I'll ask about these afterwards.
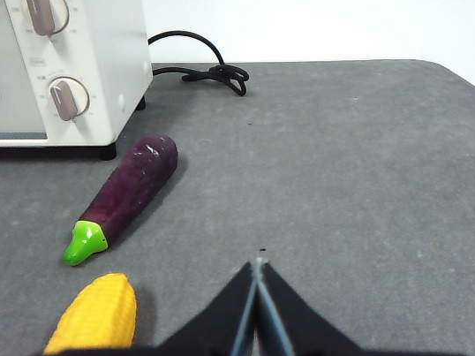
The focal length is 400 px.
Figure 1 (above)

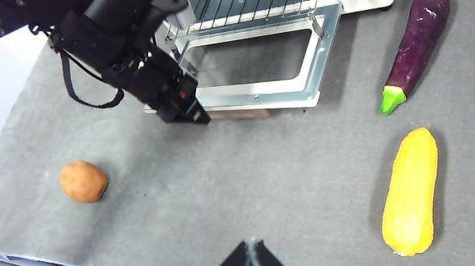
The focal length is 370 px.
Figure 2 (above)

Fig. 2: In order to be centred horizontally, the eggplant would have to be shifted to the left.
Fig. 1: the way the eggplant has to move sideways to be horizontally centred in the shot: right.
